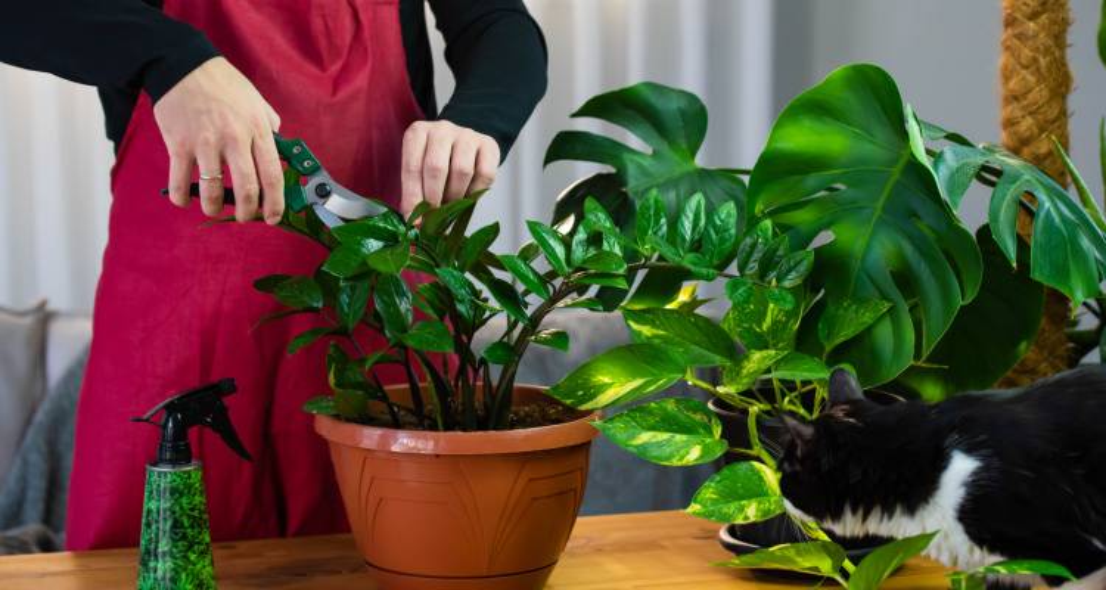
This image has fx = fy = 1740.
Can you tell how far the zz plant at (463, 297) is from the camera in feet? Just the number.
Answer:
4.4
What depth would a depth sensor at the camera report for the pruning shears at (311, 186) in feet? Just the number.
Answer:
4.5
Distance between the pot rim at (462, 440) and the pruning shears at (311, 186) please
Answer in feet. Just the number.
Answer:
0.8
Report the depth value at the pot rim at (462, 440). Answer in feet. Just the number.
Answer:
4.4
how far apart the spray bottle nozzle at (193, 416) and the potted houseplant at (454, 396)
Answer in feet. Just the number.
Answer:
0.7
